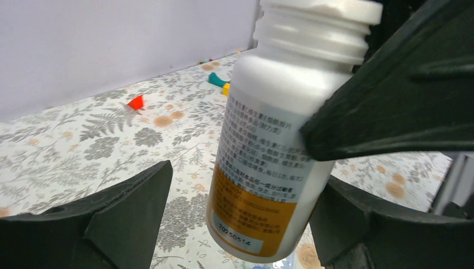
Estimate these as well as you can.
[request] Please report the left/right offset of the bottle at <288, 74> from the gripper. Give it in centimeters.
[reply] 1.8 cm to the right.
